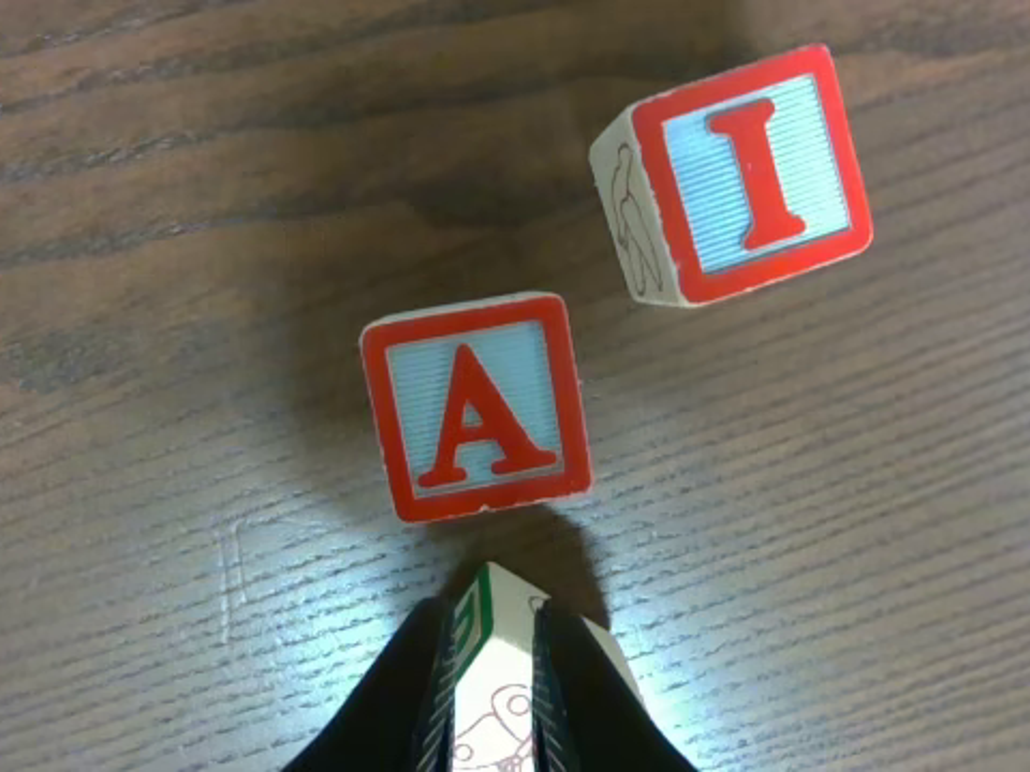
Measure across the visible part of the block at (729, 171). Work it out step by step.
True size ~ 2.9 cm
Opposite edges: (701, 81), (764, 284)
Size in the image = sqrt((764 - 701)**2 + (284 - 81)**2) = 213 px
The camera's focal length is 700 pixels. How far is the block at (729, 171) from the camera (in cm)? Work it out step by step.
Depth = focal length * true size / size in the image = 700 * 2.9 / 213 = 9.5 cm
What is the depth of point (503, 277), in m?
0.13
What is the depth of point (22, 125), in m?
0.12
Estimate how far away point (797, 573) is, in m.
0.14
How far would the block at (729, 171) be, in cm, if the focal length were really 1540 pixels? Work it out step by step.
Depth = focal length * true size / size in the image = 1540 * 2.9 / 213 = 21.0 cm
